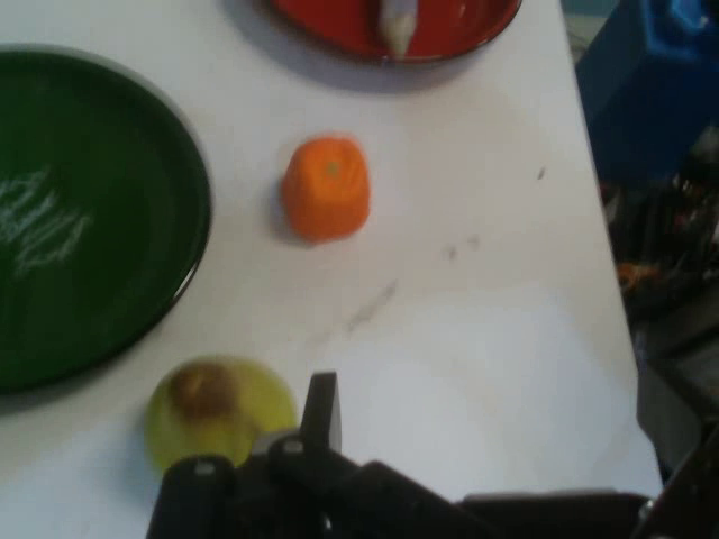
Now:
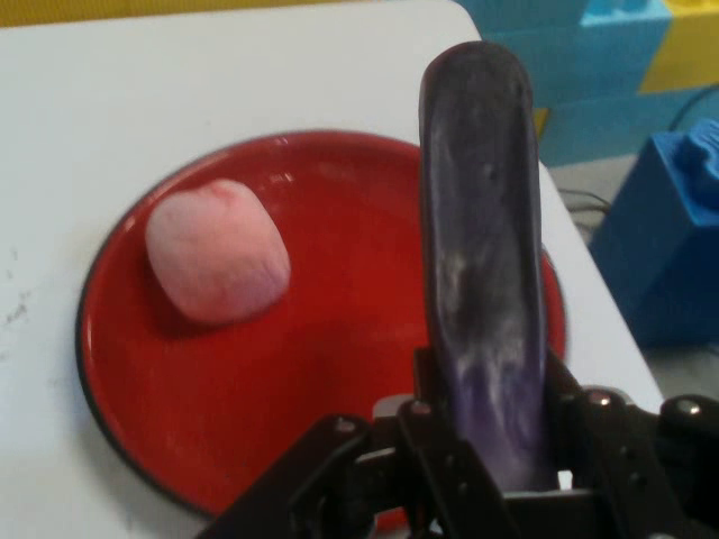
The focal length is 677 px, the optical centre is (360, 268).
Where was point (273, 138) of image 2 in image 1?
out of view
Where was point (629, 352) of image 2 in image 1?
[554, 38]
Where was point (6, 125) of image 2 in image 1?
out of view
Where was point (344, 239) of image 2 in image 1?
out of view
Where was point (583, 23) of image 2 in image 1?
out of view
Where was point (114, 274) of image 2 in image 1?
out of view
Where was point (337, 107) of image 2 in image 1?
out of view
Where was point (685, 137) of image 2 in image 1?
out of view
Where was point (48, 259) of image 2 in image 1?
out of view
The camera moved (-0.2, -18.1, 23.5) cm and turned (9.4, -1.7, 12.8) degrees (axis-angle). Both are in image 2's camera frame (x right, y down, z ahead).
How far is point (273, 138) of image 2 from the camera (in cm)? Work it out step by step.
Match in image 1: out of view, so can't triangulate
Depth ≈ 40.7 cm
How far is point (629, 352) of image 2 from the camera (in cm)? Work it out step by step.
Match in image 1: (554, 38)
Lens distortion: small
Without the rotation = (554, 38) rotated by (-9.4, 1.7, -12.8) degrees = (525, 117)
Parallax in y = 117 − 352 = -235 px
Pixels from centre = 117 − 268 = -151 px
Depth = (focal length × move down − pixels from centre × move ahead) / parallax = (677 × (-18.1) − (-151) × 23.5) / (-235) = (-12253.7 − (-3548.5)) / (-235) = -8705.2 / (-235) = 37.0 cm
